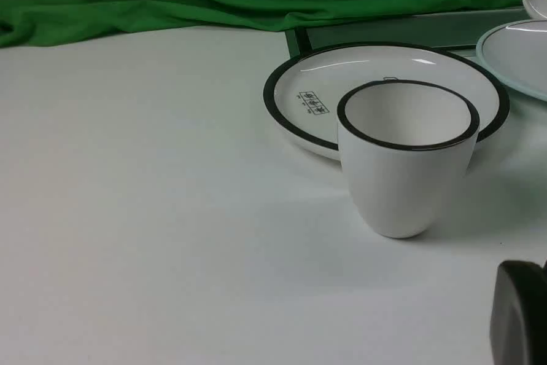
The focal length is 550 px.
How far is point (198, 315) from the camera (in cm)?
28.0
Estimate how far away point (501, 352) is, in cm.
11.1
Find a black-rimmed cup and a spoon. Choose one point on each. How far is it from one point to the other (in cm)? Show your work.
Black-rimmed cup: at (406, 120), depth ≈ 33.5 cm
Spoon: at (537, 5), depth ≈ 58.8 cm
Gap across the image ≈ 22.4 cm
Depth gap = 58.8 − 33.5 = 25.3 cm
Total distance = √(gap across the image² + depth gap²) = √(22.4² + 25.3²) = 33.8 cm
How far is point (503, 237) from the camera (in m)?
0.33
